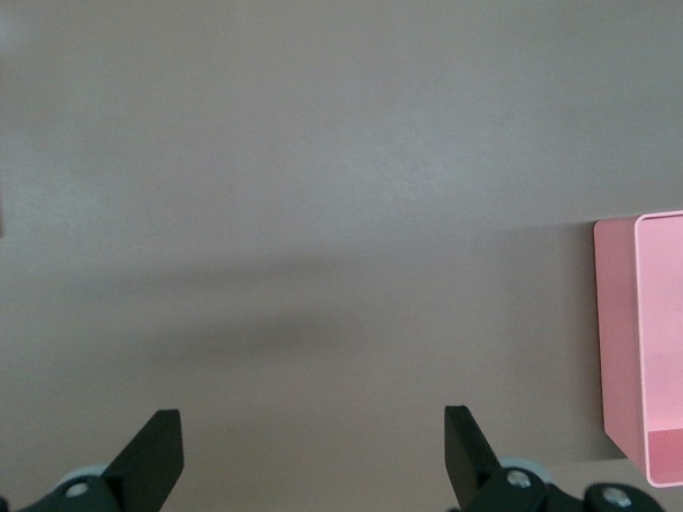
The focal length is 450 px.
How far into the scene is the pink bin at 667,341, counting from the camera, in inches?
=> Roughly 23.4in.
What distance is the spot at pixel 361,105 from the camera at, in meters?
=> The camera is 0.572m from the spot at pixel 361,105.
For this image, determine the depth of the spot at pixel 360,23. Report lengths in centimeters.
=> Approximately 56.2cm.
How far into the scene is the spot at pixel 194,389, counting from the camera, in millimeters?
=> Its depth is about 613mm.
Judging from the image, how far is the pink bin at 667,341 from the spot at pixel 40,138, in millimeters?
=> roughly 878mm
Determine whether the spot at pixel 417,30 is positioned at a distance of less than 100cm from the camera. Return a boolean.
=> True
